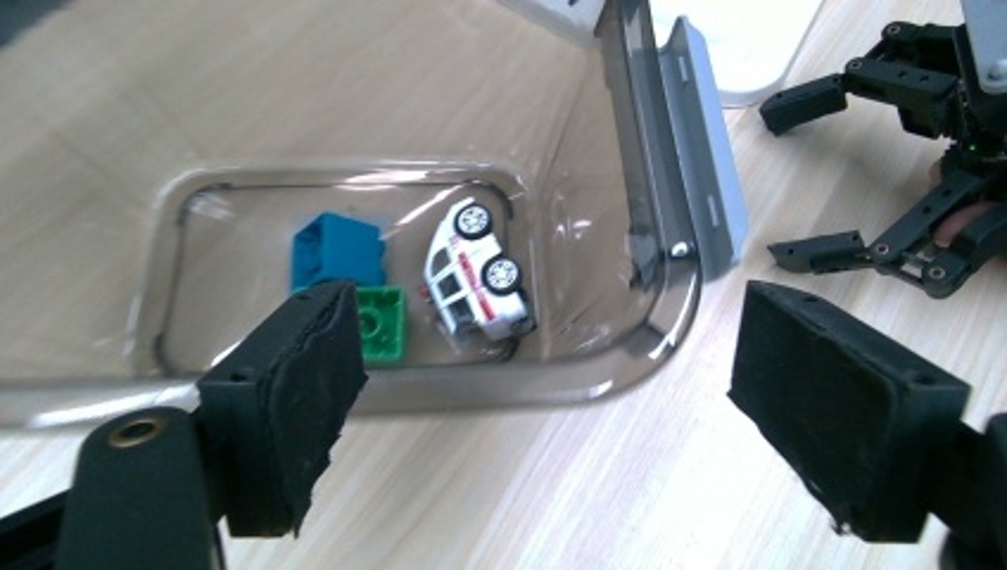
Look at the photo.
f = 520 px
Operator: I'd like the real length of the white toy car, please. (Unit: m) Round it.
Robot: Best guess, 0.06m.
